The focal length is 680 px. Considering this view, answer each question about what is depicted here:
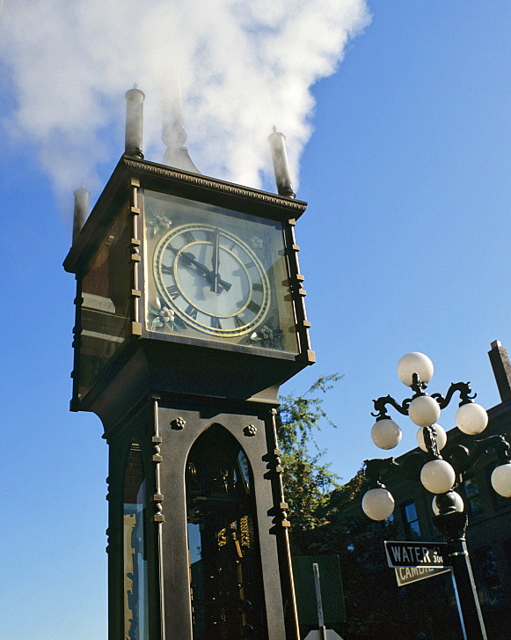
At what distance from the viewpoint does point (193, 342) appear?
4.32 meters

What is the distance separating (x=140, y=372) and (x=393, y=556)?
2.55 m

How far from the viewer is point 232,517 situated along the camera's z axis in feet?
15.4

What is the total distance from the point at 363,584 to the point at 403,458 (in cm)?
1115

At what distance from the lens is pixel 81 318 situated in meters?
5.35

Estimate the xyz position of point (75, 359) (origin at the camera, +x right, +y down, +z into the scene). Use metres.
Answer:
(-1.41, 0.31, 5.30)

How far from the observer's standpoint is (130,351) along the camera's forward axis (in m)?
4.30

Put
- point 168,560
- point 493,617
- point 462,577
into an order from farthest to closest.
1. point 493,617
2. point 462,577
3. point 168,560

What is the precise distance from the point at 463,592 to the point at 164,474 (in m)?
2.73

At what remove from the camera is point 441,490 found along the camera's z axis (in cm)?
592

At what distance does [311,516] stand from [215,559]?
11646 mm

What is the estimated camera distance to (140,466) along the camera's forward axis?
4.58 m

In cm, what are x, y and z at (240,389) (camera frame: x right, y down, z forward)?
(-10, 46, 457)

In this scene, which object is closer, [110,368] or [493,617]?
[110,368]

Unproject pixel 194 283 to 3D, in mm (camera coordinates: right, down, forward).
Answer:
(-422, -252, 4678)

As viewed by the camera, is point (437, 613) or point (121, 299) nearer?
point (121, 299)

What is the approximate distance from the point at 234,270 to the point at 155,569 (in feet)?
6.91

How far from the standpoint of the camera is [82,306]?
17.6ft

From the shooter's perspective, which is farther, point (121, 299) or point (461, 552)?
point (461, 552)

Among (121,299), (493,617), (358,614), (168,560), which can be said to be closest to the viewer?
(168,560)

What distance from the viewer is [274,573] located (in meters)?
4.11

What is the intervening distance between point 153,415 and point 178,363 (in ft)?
1.27

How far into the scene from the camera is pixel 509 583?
23.3 metres
